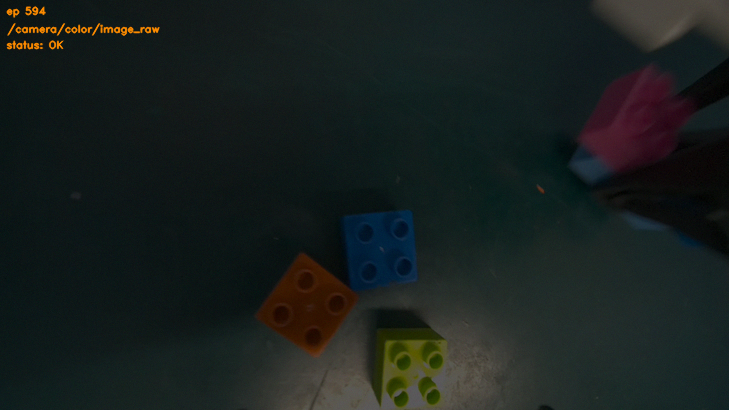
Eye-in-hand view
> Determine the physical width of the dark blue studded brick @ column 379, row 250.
3.1 cm
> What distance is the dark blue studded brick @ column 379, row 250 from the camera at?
13.8 cm
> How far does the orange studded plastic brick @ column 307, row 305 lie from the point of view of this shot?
13.0 cm
